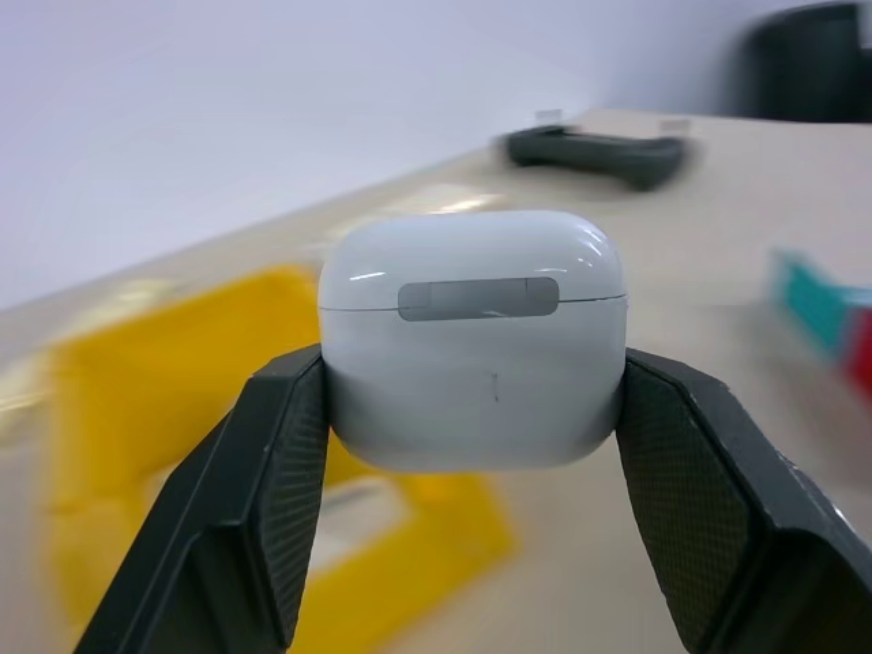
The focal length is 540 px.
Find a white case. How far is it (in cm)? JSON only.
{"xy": [473, 353], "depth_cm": 8.6}
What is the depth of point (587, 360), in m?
0.086
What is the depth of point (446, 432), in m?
0.090
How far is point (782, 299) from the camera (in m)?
0.333
